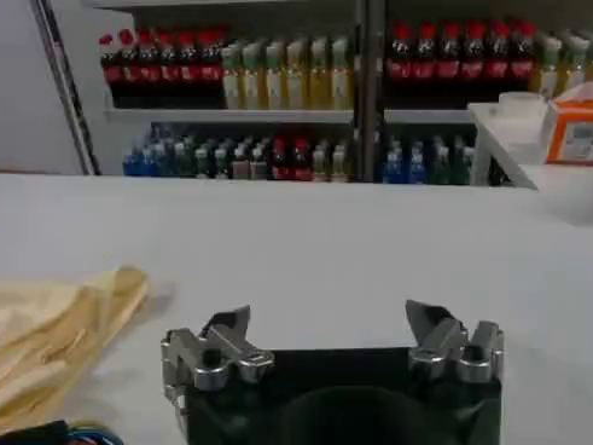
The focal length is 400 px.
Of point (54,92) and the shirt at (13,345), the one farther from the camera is point (54,92).
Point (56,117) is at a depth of 2245 mm.
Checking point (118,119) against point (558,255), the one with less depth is point (558,255).
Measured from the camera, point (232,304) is 376 mm away.
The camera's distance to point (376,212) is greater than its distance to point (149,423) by 252 mm.
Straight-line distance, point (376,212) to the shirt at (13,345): 402 mm.
